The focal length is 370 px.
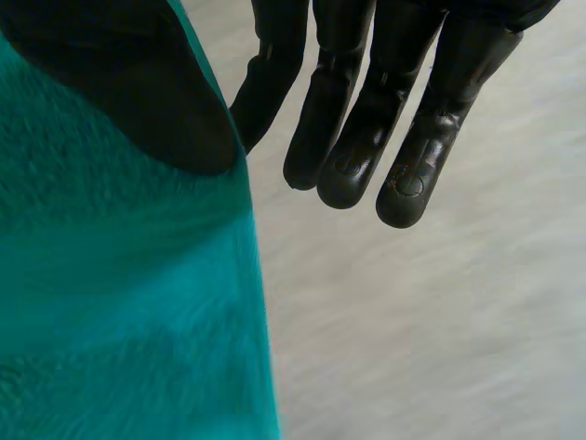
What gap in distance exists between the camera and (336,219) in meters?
0.557

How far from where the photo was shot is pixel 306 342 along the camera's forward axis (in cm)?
57.4

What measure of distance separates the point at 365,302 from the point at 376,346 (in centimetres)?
7.3

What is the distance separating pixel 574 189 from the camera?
55.6 centimetres

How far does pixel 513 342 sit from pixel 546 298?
0.281 ft

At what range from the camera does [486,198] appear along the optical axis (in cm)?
56.0

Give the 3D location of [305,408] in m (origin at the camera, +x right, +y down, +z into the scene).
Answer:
(0.020, 0.301, 0.584)

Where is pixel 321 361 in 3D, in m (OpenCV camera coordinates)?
(0.045, 0.222, 0.578)

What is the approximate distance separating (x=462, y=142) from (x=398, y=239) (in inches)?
6.90

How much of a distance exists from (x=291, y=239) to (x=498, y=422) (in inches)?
17.43

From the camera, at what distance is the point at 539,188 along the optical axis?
0.558 metres

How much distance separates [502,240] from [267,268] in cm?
36.5

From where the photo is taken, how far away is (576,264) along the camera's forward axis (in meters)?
0.564

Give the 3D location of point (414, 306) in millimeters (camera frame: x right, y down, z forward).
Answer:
(189, 135, 573)

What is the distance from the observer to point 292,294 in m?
0.566

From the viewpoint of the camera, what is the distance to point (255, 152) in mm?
545

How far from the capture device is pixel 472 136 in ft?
1.811

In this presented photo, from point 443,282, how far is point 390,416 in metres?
0.231
